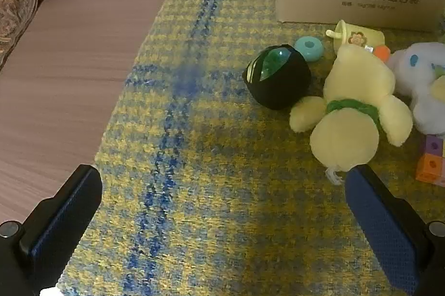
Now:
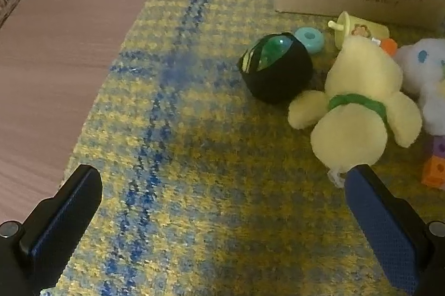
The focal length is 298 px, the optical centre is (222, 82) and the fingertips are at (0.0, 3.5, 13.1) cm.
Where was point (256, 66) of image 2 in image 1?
[258, 76]
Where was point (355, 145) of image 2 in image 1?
[349, 145]
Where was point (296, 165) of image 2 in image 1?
[298, 165]
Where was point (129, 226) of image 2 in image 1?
[148, 224]
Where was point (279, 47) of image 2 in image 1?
[278, 58]
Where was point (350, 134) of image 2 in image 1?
[345, 136]
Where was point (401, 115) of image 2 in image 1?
[393, 117]
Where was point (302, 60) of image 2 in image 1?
[300, 69]
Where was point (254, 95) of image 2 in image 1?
[259, 102]
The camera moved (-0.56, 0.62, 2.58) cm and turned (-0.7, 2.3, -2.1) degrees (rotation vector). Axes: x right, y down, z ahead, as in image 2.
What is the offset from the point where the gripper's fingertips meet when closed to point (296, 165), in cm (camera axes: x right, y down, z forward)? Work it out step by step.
In image 1: (298, 165)
Lens distortion: small
Without the rotation = (298, 165) rotated by (0.7, -2.3, 2.1) degrees = (282, 163)
Shift in x = 282 − 296 = -14 px
Pixels from centre = 282 − 222 = 60 px
Depth = (focal length × move right − pixels from centre × move ahead) / shift = (298 × (-0.56) − 60 × 2.58) / (-14) = (-166.88 − 154.8) / (-14) = -321.68 / (-14) = 23.0 cm
Right of the camera ≈ 6.0 cm
Down from the camera ≈ 6.8 cm
From the fingertips = (right, down, depth) − fingertips = (6.0, 6.8, 23.0) − (0.0, 3.5, 13.1) = (6.0, 3.3, 9.9) cm
Between the fingers? no
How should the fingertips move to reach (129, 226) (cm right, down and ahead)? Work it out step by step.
In image 1: (148, 224)
Lens distortion: too large to triangulate
Depth ≈ 20.5 cm
Right of the camera ≈ -7.2 cm
Down from the camera ≈ 11.3 cm
From the fingertips = (right, down, depth) − fingertips = (-7.2, 11.3, 20.5) − (0.0, 3.5, 13.1) = (-7.2, 7.8, 7.4) cm
Between the fingers? no
